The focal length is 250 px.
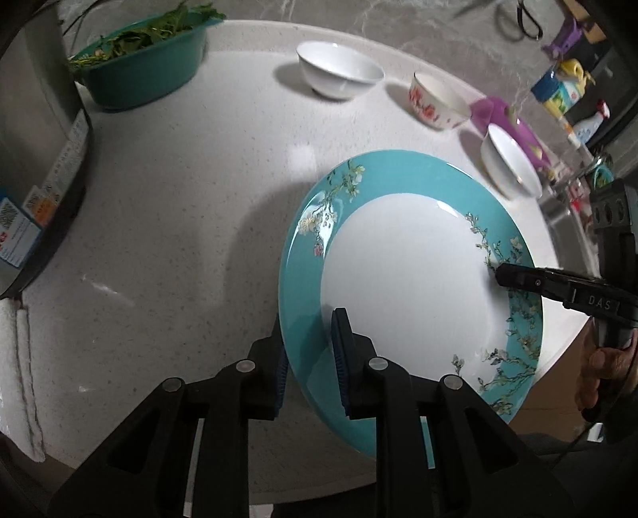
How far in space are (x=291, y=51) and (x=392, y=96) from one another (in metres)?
0.18

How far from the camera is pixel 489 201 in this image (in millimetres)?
153

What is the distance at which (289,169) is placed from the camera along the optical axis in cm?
19.7

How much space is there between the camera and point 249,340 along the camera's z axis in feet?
0.47

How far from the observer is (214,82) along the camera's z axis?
22.2 centimetres

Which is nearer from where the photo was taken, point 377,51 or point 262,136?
point 262,136

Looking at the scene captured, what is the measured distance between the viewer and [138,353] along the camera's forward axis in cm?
11.9

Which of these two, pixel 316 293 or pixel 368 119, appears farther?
pixel 368 119

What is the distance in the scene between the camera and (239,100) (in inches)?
8.55

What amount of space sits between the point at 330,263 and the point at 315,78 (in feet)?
0.78

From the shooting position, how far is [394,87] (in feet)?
1.05

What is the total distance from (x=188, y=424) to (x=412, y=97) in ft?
1.38

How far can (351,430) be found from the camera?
3.03 inches

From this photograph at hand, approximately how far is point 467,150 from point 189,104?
1.285 ft

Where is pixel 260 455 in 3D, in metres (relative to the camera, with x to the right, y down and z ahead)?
(-0.033, 0.126, 0.115)

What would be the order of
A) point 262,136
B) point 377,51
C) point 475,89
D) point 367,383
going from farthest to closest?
point 475,89 → point 377,51 → point 262,136 → point 367,383

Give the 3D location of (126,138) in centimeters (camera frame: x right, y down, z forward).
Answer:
(-18.2, -11.6, 16.8)

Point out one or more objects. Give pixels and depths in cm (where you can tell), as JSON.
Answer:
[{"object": "red-flowered bowl", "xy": [439, 102], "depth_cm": 26.3}, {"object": "white cloth", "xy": [20, 367]}, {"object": "large teal-rimmed floral plate", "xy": [403, 275], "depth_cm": 13.0}]
